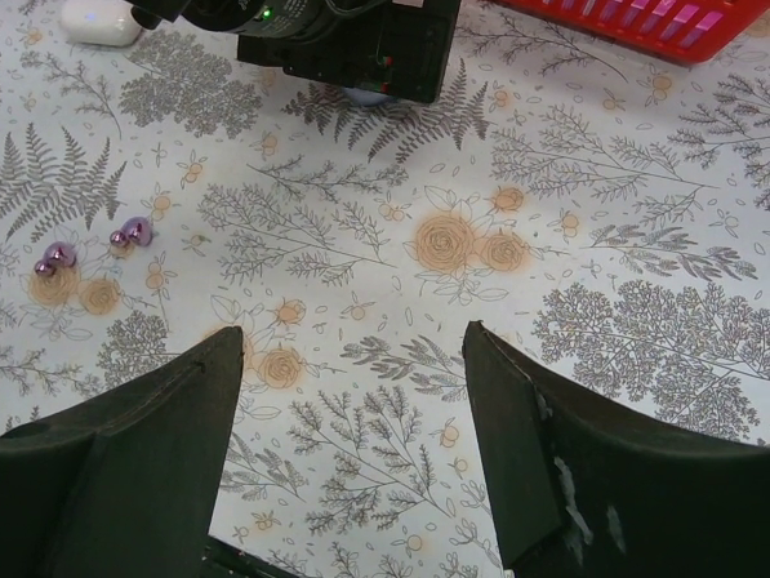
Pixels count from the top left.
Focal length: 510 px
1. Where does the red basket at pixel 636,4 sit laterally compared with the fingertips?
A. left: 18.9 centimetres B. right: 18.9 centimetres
B
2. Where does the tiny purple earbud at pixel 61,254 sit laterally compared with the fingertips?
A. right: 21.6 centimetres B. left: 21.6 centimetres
B
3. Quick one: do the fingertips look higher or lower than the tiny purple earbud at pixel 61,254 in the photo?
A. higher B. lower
B
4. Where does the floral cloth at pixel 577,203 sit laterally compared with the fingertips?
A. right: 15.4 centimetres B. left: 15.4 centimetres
A
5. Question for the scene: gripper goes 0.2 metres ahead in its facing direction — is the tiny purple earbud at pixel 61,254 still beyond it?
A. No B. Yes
A
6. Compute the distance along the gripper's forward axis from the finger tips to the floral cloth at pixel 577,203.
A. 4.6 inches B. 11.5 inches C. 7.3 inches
C
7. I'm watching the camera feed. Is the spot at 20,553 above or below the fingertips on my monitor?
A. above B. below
B
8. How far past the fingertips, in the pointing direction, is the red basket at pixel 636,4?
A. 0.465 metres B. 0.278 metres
B
